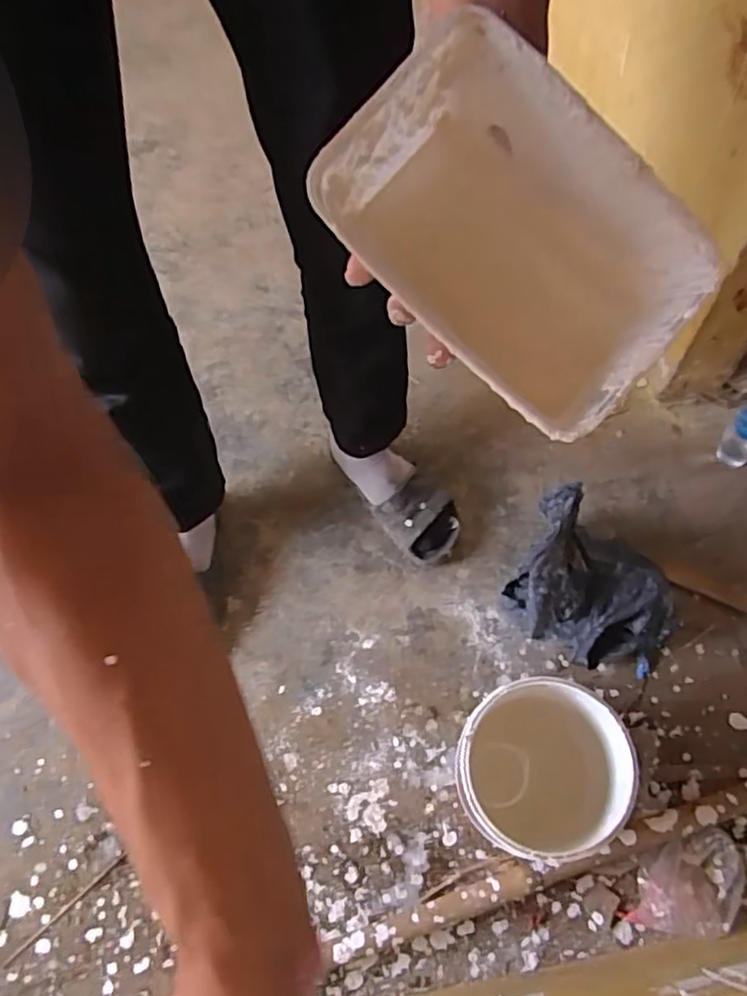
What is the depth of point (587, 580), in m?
0.734
